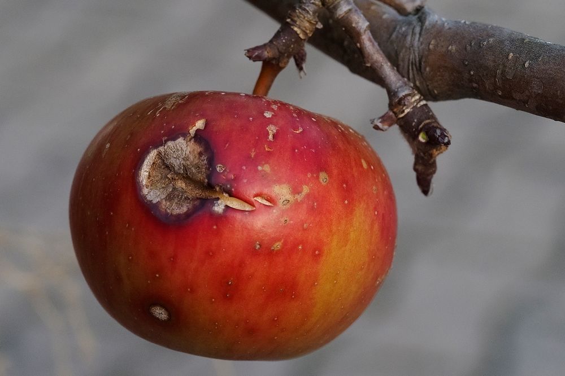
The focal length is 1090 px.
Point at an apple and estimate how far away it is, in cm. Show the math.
Location: (232, 224)
Opposite edges: (72, 202), (392, 247)
Apparent size = √((392 − 72)² + (247 − 202)²) = 323 px
True size ≈ 6.9 cm
Depth = focal length × true size ÷ apparent size = 1090 × 6.9 ÷ 323 = 23.3 cm
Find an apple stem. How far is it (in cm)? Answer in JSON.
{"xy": [266, 78], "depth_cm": 25.9}
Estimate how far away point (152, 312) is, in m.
0.232
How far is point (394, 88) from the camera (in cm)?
23.9
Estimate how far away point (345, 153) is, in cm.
23.8
